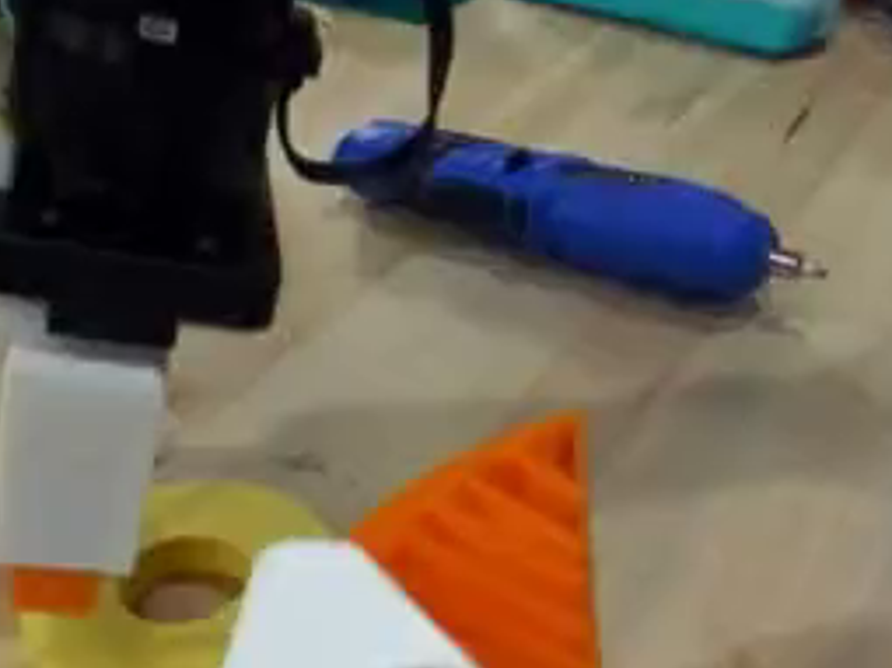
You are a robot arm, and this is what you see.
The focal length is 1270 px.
Q1. Please, the length of the blue screwdriver in inches? Digits only.
A1. 7.6

Q2. Looking at the picture, what's the actual width of the blue screwdriver in inches? Digits only.
A2. 1.7

Q3. Depth estimate for the blue screwdriver, please. (in inches) Digits only.
A3. 20.4

